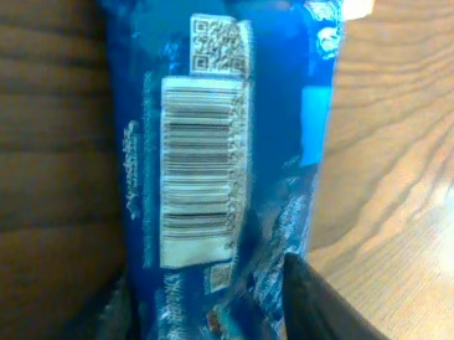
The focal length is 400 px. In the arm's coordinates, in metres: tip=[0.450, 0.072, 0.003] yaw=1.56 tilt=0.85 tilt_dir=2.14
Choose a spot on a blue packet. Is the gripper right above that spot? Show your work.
Blue packet: at (226, 21)
Going straight down, the gripper lands at: (195, 292)
Error right in the picture ≈ -0.008 m, after correcting for the viewing angle (in raw pixels, the point is right of the landing spot)
Error up in the picture ≈ 0.058 m
Picture right, in the arm's axes = (cos(yaw), sin(yaw)) = (cos(1.56), sin(1.56)) = (0.011, 1.000)
Picture up, in the arm's axes = (-sin(yaw), cos(yaw)) = (-1.000, 0.011)
Move = error right · picture right + error up · picture up = -0.008 · (0.011, 1.000) + 0.058 · (-1.000, 0.011) = (-0.058, -0.007) m
New position = tip + move = (0.450, 0.072) + (-0.058, -0.007) = (0.392, 0.065) m
Distance to move = √((-0.058)² + (-0.007)²) = 0.058 m
Lined up (within 0.02 m)? 0.058 ≥ 0.02, so no
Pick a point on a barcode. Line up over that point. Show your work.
Barcode: at (204, 102)
Going straight down, the gripper lands at: (195, 292)
Error right in the picture ≈ -0.011 m, after correcting for the viewing angle (in raw pixels, the point is right of the landing spot)
Error up in the picture ≈ 0.043 m
Picture right, in the arm's axes = (cos(yaw), sin(yaw)) = (cos(1.56), sin(1.56)) = (0.011, 1.000)
Picture up, in the arm's axes = (-sin(yaw), cos(yaw)) = (-1.000, 0.011)
Move = error right · picture right + error up · picture up = -0.011 · (0.011, 1.000) + 0.043 · (-1.000, 0.011) = (-0.043, -0.011) m
New position = tip + move = (0.450, 0.072) + (-0.043, -0.011) = (0.407, 0.061) m
Distance to move = √((-0.043)² + (-0.011)²) = 0.044 m
Lined up already (within 0.02 m)? 0.044 ≥ 0.02, so no
